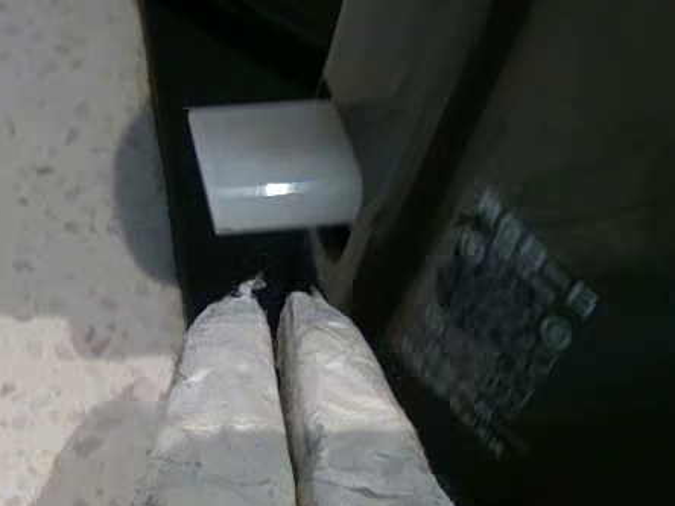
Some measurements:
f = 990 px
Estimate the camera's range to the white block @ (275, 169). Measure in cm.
12.4 cm.
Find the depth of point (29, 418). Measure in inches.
6.2 in.
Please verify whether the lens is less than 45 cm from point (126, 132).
Yes.
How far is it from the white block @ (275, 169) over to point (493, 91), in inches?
1.2 in.
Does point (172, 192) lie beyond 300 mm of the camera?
No.
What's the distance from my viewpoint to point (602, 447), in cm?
11.4 cm.
